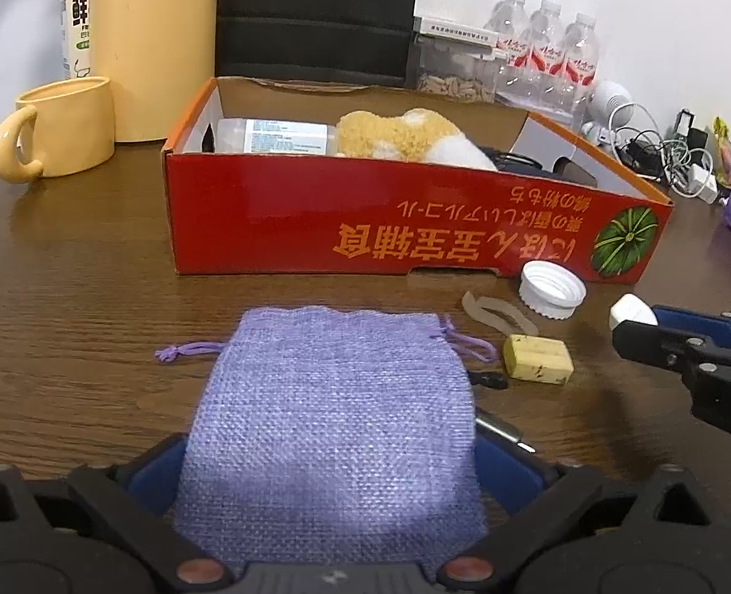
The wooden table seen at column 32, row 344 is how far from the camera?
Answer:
Maybe 17.8 centimetres.
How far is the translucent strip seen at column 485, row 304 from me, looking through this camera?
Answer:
24.8 centimetres.
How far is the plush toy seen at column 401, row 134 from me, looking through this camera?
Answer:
I'd estimate 31.4 centimetres.
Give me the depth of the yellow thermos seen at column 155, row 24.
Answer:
34.6 centimetres.
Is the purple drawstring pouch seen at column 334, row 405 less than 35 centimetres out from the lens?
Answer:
yes
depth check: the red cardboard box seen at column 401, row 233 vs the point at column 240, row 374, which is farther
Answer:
The red cardboard box seen at column 401, row 233 is the more distant one.
